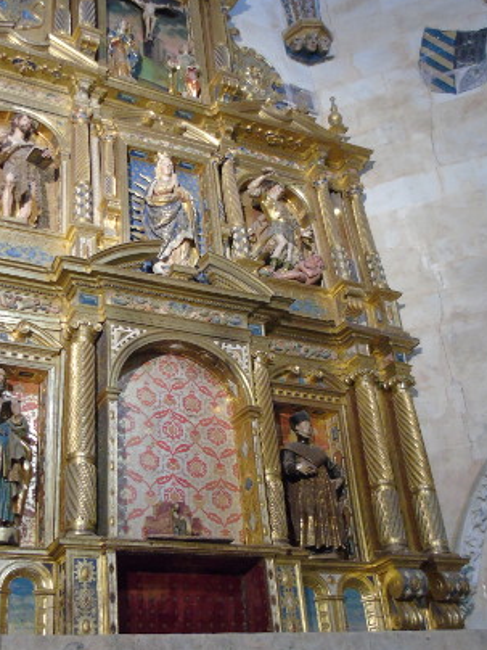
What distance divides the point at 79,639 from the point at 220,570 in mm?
4292

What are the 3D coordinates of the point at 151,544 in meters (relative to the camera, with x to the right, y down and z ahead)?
(-0.68, 1.63, 6.00)

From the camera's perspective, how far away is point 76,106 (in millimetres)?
8527

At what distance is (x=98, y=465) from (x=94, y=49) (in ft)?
16.6

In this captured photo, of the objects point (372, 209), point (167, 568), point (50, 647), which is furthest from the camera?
point (372, 209)

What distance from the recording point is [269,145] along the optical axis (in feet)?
32.4

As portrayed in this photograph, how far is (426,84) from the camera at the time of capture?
1042cm

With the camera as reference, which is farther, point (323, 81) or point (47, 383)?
point (323, 81)

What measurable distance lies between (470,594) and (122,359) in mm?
3738

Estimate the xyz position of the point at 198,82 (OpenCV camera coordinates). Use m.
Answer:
(-0.55, -2.96, 9.93)

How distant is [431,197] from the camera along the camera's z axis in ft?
31.4

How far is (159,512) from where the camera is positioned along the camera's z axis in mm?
6436

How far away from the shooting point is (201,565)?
6.41 meters

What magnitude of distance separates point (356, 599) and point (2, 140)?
5499mm

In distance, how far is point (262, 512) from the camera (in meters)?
6.70

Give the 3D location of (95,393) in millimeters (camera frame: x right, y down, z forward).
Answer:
(-1231, 568, 6695)

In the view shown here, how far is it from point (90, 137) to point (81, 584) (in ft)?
15.5

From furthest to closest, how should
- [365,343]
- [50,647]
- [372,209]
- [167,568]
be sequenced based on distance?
[372,209]
[365,343]
[167,568]
[50,647]

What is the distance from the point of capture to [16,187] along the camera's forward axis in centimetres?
778

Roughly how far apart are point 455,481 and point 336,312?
2.13 meters

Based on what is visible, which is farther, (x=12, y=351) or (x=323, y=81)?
(x=323, y=81)

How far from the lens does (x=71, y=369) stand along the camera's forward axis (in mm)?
6716

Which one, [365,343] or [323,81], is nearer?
[365,343]
